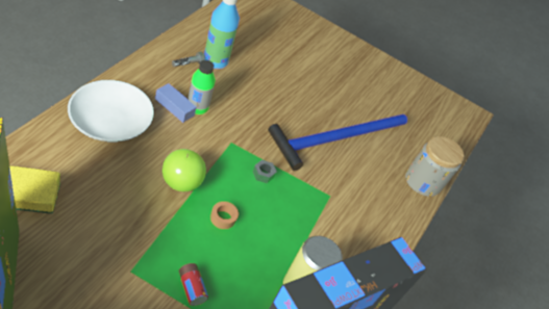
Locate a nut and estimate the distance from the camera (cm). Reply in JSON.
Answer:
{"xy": [261, 175], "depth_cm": 113.7}

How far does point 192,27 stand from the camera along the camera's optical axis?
4.635 ft

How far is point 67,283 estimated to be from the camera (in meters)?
0.913

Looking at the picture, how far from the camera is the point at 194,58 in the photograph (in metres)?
1.312

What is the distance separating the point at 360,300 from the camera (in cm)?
69.5

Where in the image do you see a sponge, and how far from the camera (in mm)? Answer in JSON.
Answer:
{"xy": [35, 189], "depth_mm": 972}

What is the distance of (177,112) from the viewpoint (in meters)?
1.198

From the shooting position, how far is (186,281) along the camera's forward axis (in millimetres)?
940

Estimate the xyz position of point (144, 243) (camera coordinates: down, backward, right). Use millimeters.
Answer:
(156, -997, -227)

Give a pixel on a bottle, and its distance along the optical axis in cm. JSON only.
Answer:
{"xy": [222, 31], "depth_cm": 126.1}

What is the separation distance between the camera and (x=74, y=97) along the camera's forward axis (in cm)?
113.0

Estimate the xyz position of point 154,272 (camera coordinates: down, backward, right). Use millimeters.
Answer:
(198, -966, -202)

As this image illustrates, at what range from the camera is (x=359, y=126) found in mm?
1292
